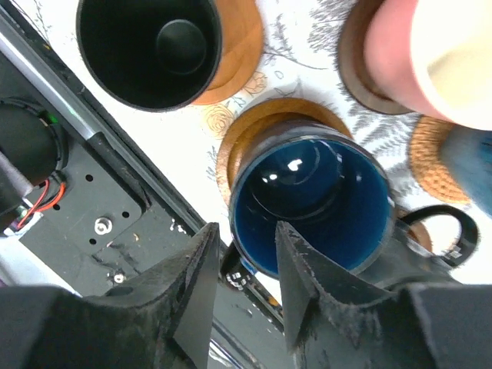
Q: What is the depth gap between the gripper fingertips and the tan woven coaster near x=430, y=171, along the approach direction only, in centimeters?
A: about 9.7 cm
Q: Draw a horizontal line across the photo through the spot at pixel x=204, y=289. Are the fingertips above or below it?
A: above
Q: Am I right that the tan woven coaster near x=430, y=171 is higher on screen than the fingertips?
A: yes
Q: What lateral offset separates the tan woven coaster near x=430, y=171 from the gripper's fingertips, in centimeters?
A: right 14.4 cm
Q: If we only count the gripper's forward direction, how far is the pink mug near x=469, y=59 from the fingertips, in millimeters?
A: about 109 mm
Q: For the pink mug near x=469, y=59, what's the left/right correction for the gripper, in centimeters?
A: right 13.6 cm
